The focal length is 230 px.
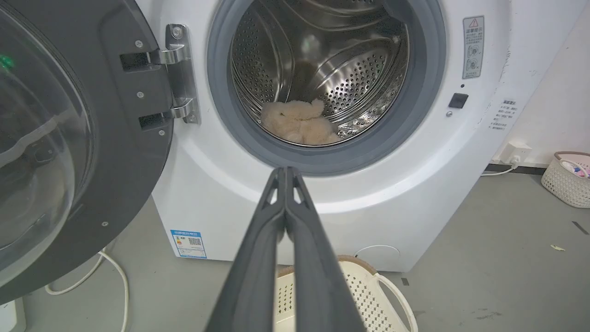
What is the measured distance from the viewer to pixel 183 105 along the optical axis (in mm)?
331

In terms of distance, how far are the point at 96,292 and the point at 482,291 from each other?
3.219ft

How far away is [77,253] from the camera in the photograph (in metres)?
0.302

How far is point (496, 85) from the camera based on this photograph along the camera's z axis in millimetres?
302

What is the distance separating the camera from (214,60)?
1.024 feet

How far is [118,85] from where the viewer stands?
9.75 inches

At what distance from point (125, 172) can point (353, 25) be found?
2.109 feet

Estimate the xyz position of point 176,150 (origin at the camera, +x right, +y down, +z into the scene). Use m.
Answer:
(-0.192, -0.017, 0.377)

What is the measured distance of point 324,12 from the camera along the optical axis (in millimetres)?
598

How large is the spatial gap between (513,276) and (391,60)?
727mm

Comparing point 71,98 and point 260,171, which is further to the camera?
point 260,171

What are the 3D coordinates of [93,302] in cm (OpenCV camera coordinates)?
(-45.1, 32.6, 49.2)

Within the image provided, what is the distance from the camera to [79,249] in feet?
0.987

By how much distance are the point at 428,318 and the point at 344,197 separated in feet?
1.262

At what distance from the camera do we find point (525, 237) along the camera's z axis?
73.0cm

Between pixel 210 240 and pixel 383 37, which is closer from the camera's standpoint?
pixel 210 240

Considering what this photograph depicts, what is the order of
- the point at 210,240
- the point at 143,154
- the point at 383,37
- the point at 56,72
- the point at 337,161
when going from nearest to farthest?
1. the point at 56,72
2. the point at 143,154
3. the point at 337,161
4. the point at 210,240
5. the point at 383,37
